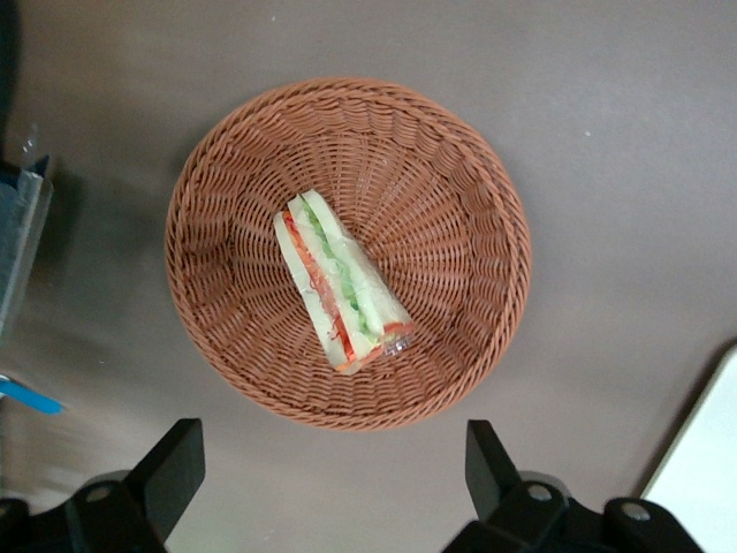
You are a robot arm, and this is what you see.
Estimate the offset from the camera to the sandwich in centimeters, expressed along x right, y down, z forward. (-2.2, 0.0, 32.0)
